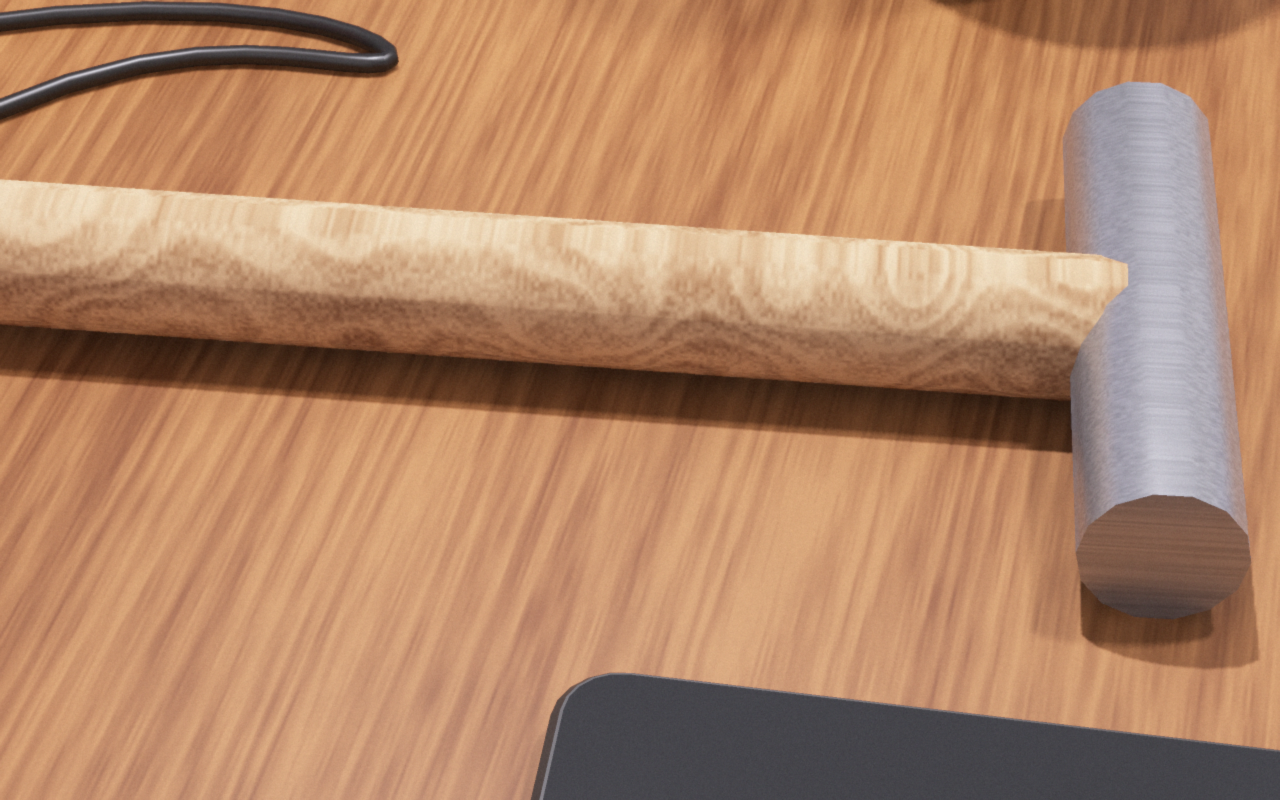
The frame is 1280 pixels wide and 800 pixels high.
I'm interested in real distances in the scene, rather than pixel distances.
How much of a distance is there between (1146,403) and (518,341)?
0.346 ft

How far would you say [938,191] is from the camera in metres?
0.547

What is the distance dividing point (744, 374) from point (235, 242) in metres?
0.089

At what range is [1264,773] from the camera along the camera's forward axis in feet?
1.405

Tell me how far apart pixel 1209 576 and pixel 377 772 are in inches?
5.20

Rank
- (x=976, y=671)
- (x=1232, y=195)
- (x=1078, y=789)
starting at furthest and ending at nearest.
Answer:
(x=1232, y=195) > (x=976, y=671) > (x=1078, y=789)

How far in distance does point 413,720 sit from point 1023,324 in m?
0.122

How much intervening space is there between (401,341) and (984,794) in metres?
0.134

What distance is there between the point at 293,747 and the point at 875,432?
0.117 meters

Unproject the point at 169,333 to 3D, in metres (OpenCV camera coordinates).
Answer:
(-0.081, -0.011, 0.503)

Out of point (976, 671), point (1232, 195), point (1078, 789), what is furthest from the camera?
point (1232, 195)

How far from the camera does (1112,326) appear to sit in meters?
0.480

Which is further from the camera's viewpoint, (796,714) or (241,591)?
(241,591)

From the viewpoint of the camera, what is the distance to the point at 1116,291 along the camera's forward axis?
48.6cm

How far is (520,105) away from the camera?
0.566 metres

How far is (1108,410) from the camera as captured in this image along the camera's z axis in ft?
1.529

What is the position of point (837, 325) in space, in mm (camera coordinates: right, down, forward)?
(33, -12, 487)

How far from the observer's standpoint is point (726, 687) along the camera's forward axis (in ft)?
1.442

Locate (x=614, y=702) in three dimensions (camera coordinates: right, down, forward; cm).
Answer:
(-0.4, 4.5, 43.7)

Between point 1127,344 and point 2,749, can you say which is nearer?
point 2,749

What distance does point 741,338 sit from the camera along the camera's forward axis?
49.0cm

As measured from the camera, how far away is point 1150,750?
431mm
